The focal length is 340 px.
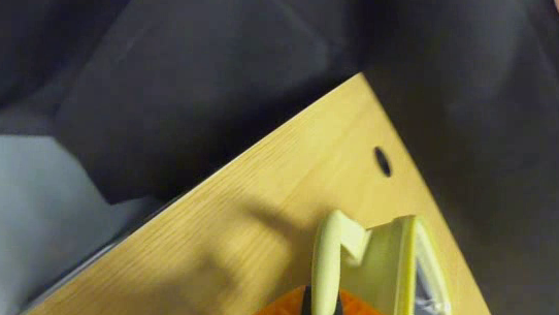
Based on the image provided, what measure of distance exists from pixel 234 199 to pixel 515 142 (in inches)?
20.53

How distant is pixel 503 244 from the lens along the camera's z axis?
0.605 meters

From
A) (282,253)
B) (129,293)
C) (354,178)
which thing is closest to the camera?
(129,293)

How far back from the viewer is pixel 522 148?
49.0cm

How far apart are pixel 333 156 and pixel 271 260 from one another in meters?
0.207

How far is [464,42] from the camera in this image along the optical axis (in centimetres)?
46.3

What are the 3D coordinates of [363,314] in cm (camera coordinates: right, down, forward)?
(3.0, 6.9, 11.1)

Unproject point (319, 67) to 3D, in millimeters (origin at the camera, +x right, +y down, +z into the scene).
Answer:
(76, -202, 627)

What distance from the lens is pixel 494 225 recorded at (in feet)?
1.962

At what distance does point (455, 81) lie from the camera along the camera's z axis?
1.675ft

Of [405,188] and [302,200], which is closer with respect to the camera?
[302,200]

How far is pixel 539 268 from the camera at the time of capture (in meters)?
0.569

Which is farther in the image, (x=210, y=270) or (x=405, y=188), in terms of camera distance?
(x=405, y=188)

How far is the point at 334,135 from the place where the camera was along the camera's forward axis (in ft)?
1.510

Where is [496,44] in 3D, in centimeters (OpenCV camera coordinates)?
(35.3, -21.4, 43.0)

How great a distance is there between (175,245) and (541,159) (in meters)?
0.618

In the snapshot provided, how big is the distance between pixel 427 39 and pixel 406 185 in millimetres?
307

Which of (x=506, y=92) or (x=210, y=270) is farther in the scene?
(x=506, y=92)

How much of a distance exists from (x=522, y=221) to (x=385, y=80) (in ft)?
1.497

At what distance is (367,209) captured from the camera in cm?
44.2

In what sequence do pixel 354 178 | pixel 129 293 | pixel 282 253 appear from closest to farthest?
pixel 129 293
pixel 282 253
pixel 354 178

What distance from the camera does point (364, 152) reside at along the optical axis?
0.508 metres

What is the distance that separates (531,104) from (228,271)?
21.80 inches
